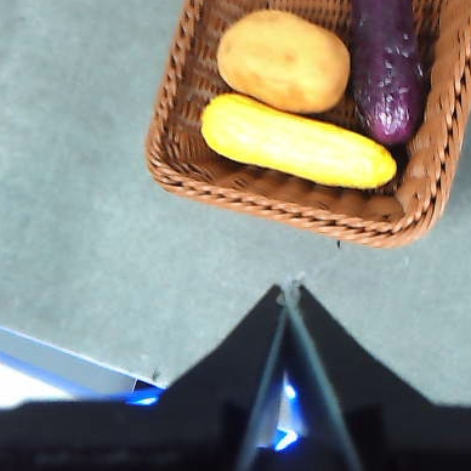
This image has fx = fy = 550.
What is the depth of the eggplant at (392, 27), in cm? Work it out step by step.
Physical span ~ 4.1 cm
Opposite edges: (350, 27), (415, 27)
Span in the image = 415 - 350 = 65 px
Distance = focal length * physical span / span in the image = 550 * 4.1 / 65 = 34.7 cm
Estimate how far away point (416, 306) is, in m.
0.357
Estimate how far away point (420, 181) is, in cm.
31.2
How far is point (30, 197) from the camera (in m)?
0.449
